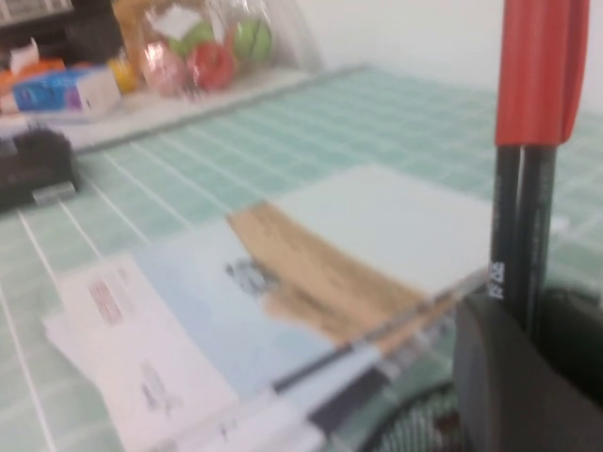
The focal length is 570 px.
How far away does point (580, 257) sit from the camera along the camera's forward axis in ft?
1.325

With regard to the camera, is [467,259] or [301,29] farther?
[301,29]

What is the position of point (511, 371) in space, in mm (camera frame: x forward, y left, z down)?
(85, -32, 21)

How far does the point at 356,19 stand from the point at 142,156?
1.458ft

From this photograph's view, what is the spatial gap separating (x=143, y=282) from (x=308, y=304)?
13.5cm

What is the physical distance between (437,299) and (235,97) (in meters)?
0.616

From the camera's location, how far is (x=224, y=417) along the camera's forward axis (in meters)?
0.293

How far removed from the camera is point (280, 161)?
626 millimetres

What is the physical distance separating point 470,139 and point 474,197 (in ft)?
0.469

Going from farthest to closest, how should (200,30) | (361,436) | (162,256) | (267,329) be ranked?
(200,30) → (162,256) → (267,329) → (361,436)

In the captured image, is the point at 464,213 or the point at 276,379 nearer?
the point at 276,379

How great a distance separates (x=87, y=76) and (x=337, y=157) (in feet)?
1.515

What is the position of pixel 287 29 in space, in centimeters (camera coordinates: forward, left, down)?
(103.4, 1.1, -36.7)

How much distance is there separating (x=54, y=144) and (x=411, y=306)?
0.497 m

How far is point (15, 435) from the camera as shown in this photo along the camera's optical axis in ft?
0.998

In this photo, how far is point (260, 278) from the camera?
0.407m

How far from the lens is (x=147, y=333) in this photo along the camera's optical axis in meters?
0.367

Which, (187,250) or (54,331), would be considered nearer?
(54,331)

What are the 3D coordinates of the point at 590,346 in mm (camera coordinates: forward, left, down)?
(100, -52, 20)

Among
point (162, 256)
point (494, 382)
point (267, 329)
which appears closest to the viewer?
point (494, 382)

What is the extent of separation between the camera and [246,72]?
39.91 inches

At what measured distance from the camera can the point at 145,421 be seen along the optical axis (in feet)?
0.979

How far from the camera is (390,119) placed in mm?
704
